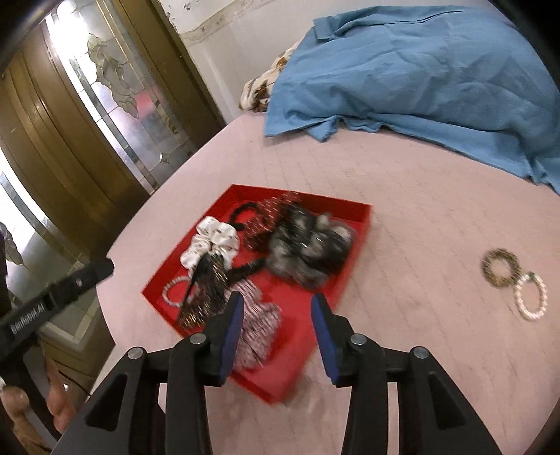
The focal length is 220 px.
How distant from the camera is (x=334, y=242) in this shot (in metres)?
0.203

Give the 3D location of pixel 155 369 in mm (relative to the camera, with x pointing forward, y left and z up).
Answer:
(62, 46, -49)

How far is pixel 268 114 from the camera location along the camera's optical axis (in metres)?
0.514

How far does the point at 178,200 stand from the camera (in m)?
0.485

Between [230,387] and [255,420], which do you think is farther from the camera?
[230,387]

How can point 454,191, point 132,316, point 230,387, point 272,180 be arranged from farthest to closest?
1. point 272,180
2. point 132,316
3. point 454,191
4. point 230,387

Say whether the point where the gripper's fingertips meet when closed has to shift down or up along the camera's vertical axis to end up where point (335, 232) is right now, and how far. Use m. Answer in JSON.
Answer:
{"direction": "up", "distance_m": 0.044}

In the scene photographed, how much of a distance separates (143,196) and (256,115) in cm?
62.9

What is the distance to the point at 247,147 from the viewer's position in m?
0.531

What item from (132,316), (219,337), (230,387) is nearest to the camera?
(219,337)

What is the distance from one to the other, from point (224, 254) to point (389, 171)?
291mm

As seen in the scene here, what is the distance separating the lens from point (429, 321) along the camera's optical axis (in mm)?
162

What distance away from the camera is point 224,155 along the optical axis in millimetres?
554

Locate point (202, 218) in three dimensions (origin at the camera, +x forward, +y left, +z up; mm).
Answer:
(322, 116, 35)

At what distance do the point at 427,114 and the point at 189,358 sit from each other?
538 mm

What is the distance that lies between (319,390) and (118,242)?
2.013 feet

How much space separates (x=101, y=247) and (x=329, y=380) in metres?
1.027

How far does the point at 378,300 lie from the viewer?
198 mm

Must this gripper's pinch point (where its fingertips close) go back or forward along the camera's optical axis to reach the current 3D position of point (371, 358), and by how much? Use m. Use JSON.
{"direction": "back", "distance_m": 0.066}

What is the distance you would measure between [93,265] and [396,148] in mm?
485

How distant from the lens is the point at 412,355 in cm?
6.3

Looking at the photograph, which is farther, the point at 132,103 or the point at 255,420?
the point at 132,103

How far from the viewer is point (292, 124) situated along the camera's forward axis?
0.490 metres

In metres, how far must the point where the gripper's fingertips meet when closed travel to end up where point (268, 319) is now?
0.067

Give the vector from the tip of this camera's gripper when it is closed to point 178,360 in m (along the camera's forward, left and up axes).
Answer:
(-0.068, 0.035, -0.005)

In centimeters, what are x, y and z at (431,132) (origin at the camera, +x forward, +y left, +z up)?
(32.2, -32.6, 22.8)

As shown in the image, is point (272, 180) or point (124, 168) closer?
point (272, 180)
